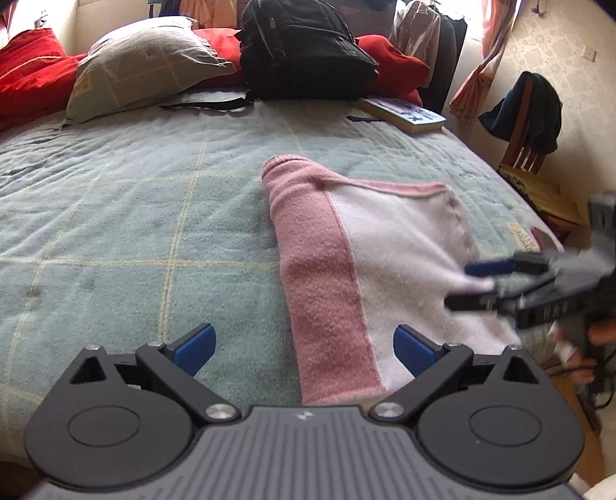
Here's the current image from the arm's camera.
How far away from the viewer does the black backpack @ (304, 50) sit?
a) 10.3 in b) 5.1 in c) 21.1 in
c
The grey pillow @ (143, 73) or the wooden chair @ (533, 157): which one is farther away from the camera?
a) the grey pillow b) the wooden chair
b
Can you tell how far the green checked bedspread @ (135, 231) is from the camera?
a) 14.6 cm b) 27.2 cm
b
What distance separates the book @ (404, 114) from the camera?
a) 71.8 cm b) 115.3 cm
a
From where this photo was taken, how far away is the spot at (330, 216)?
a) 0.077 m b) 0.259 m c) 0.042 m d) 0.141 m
b
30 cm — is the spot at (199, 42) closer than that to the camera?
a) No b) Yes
a
